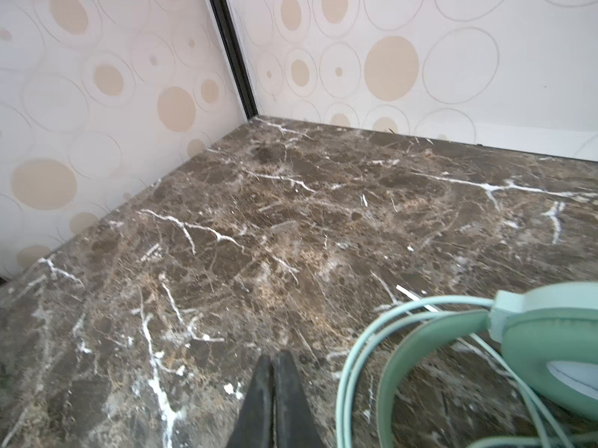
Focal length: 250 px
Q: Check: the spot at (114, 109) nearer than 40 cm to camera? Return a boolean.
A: false
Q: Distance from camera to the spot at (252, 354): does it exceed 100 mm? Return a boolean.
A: true
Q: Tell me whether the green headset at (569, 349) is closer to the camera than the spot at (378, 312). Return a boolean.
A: true
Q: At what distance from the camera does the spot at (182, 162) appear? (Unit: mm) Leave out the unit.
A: 693
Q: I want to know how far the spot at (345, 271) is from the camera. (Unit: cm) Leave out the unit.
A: 31.5
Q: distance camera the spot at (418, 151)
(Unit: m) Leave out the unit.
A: 0.455
